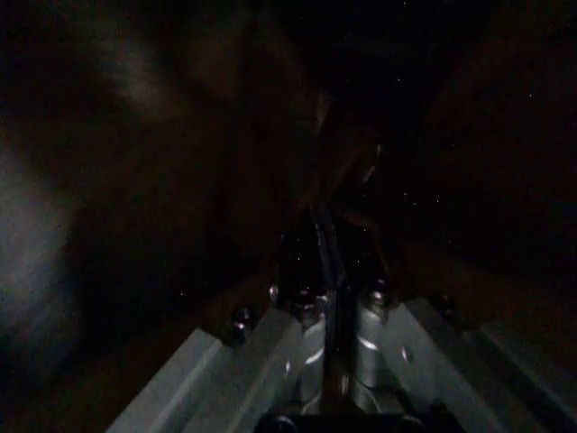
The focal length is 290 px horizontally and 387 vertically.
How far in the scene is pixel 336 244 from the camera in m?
0.112

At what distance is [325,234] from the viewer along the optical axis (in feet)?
0.387
